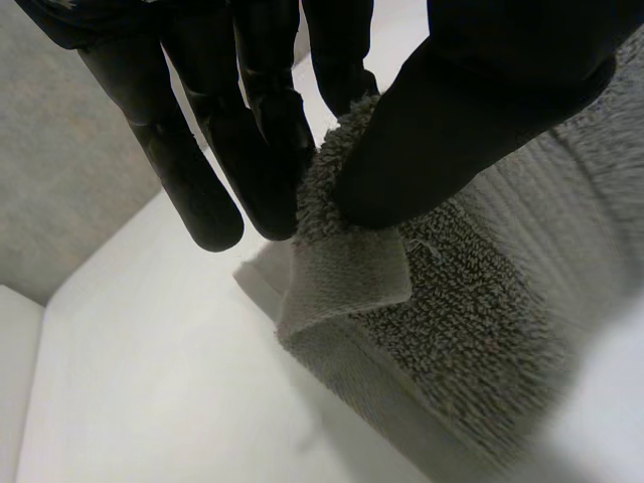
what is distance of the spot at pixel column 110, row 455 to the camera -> around 0.315 meters
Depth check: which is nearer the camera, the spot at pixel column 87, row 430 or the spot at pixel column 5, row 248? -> the spot at pixel column 87, row 430
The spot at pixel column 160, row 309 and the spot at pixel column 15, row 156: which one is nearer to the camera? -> the spot at pixel column 160, row 309
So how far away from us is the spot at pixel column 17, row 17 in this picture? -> around 0.516 meters
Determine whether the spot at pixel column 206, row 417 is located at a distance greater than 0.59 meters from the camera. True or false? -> false
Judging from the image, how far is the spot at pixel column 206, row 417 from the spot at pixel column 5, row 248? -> around 0.525 meters
